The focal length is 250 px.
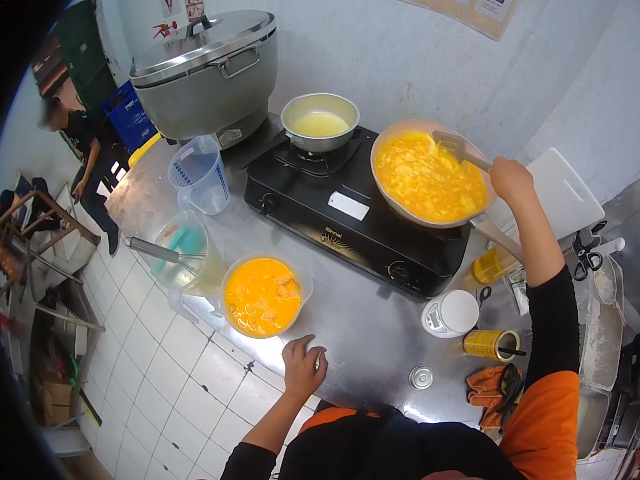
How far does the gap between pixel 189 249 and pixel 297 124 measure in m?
0.439

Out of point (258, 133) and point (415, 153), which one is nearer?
point (415, 153)

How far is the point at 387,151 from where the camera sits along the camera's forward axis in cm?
52.5

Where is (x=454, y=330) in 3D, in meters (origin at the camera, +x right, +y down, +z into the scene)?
(0.316, 0.223, 0.498)

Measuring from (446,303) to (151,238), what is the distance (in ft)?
2.746

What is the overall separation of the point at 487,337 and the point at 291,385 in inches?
17.21

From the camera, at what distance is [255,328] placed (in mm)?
394

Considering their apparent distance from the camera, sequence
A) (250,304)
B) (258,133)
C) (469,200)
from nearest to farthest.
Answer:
1. (250,304)
2. (469,200)
3. (258,133)

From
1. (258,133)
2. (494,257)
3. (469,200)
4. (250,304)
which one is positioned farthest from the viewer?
(258,133)

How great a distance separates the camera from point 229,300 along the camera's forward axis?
41.2 cm

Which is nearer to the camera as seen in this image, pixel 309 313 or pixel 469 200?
pixel 469 200

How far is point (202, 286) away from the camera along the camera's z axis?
52.6 cm

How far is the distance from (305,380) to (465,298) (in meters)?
0.420

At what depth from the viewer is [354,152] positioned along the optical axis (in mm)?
626

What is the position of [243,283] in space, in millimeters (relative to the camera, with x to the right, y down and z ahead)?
(-139, 77, 424)

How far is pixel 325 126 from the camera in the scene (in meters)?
0.600

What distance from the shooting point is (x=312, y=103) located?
0.593 metres

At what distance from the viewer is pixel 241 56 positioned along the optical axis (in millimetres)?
431

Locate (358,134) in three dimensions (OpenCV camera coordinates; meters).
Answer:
(0.100, -0.296, 0.639)

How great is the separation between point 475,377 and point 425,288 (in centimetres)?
27.6

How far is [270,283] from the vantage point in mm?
427

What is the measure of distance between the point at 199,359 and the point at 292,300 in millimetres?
1283

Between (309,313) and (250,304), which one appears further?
(309,313)
